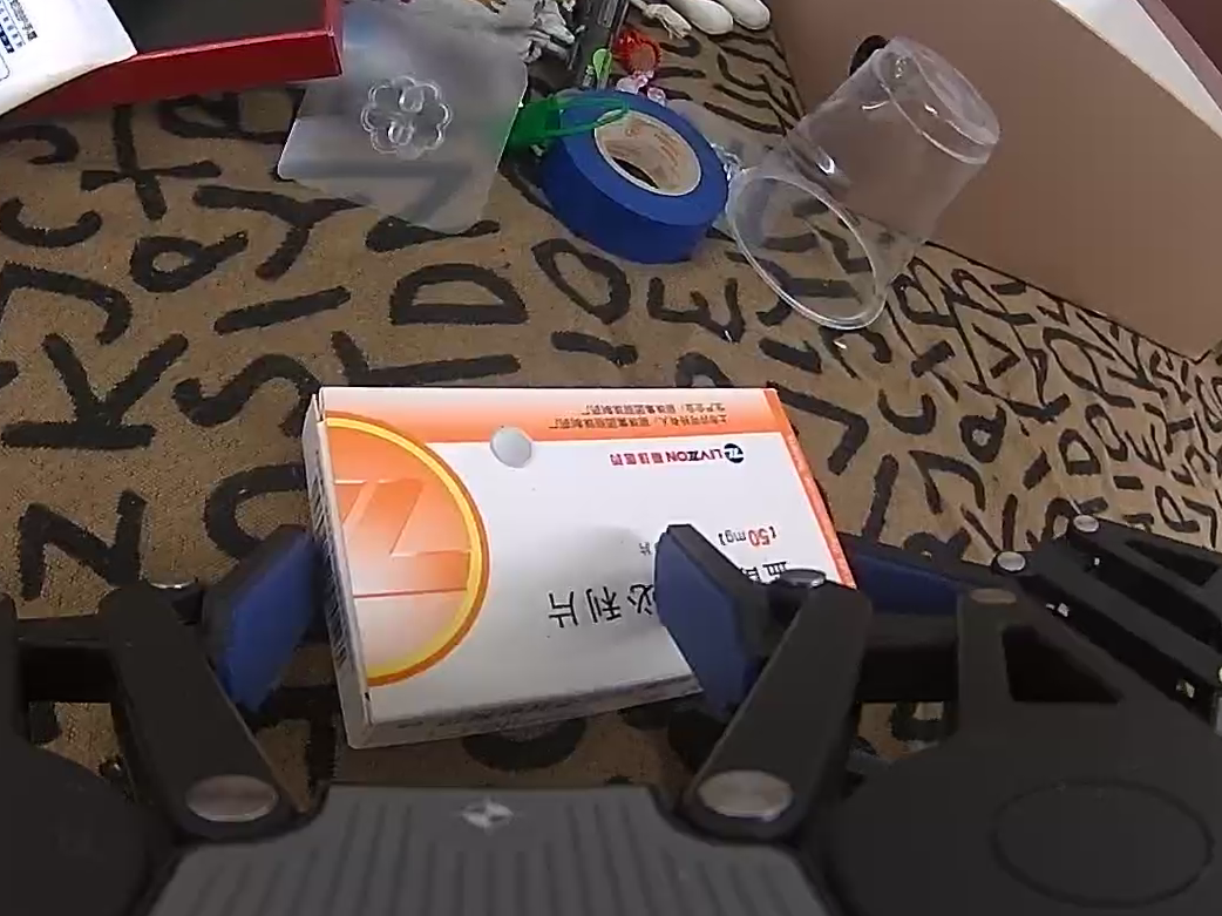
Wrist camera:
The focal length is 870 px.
To reach the medicine box at (x=488, y=530), does the brown cardboard box at (x=1133, y=191) need to go left or right, judging by the image?
Options: left | right
Answer: left
Fingers open to 0.09 m. Is the blue tape roll at (x=638, y=185) narrow enough for them?
Options: Yes | No
Answer: Yes
When the brown cardboard box at (x=1133, y=191) is moved to the blue tape roll at (x=638, y=185), does it go right or left in the photo?
Options: right | left
Answer: left
Toward the medicine box at (x=488, y=530), does the blue tape roll at (x=638, y=185) need to move up or down in the image?
Options: up | down
Answer: down
